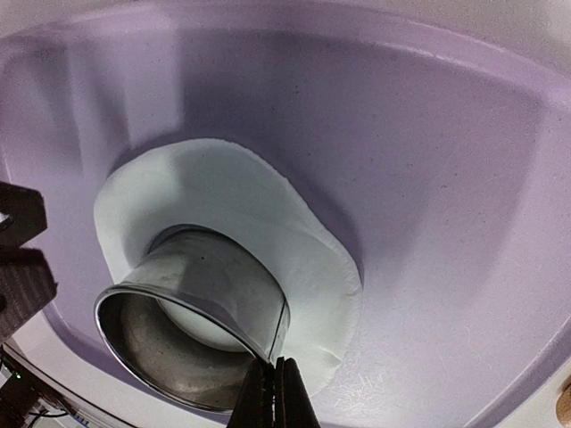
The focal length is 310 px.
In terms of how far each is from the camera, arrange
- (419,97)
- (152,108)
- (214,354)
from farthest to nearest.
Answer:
1. (214,354)
2. (152,108)
3. (419,97)

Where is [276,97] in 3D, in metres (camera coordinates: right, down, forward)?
(-0.001, -0.033, 0.081)

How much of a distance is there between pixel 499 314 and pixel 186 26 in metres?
0.149

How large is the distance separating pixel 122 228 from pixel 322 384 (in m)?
0.111

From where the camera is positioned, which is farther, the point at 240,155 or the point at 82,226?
the point at 82,226

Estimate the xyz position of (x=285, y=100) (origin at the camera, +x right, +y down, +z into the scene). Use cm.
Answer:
(0.2, -3.2, 8.1)

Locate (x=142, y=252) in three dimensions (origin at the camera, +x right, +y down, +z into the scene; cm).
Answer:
(-5.5, 1.5, 11.5)

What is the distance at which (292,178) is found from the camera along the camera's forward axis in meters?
0.092

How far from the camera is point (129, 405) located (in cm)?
24.8

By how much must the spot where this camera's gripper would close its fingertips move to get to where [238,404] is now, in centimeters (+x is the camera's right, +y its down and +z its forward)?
(-1.3, -0.2, -2.4)

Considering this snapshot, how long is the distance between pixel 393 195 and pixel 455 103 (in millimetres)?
32

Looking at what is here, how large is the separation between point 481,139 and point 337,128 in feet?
0.136

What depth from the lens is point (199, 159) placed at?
9.2 cm

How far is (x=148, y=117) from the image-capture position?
0.093 metres

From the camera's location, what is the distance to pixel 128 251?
0.117 meters

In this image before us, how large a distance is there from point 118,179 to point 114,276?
2.02 inches

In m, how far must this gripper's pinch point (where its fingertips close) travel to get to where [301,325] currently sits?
0.020

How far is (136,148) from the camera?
0.329 feet

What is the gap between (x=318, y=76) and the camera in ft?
0.249

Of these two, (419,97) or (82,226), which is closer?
(419,97)

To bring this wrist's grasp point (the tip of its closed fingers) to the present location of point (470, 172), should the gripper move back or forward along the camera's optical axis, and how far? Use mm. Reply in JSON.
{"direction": "back", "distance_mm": 18}

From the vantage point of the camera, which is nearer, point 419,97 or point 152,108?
point 419,97

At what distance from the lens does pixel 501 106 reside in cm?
6.5

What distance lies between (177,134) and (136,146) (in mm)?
19

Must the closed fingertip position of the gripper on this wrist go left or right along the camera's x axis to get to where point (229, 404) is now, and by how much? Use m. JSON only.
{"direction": "left", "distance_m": 0.022}

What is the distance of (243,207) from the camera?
0.312 ft

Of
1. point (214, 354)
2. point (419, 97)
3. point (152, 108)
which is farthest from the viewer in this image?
point (214, 354)
